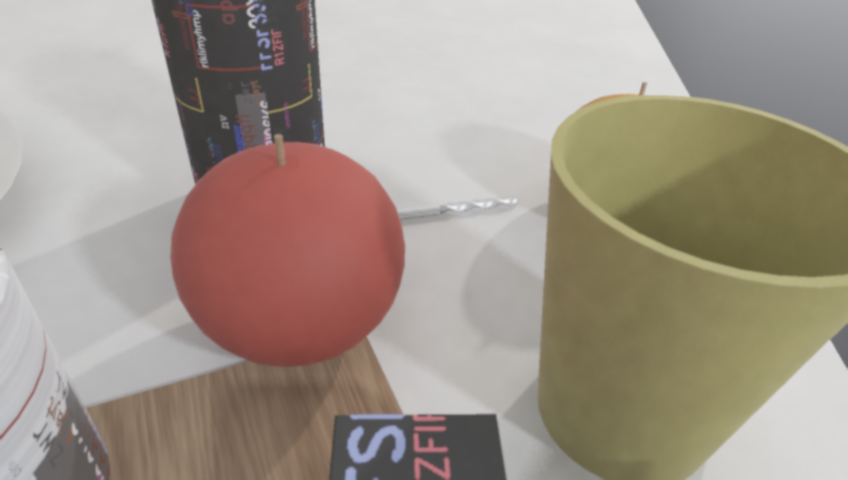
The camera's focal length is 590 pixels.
Is distance camera to the cup at x=668, y=316 smaller than 99 mm?
[A] Yes
[B] No
[B] No
Is distance camera to the spot at pixel x=305, y=341 smaller than 100 mm?
[A] No
[B] Yes
[A] No
Is distance camera to the spot at pixel x=754, y=274 smaller than 80 mm?
[A] Yes
[B] No
[B] No
Is distance camera to the spot at pixel x=628, y=129 smaller than 400 mm?
[A] No
[B] Yes
[B] Yes
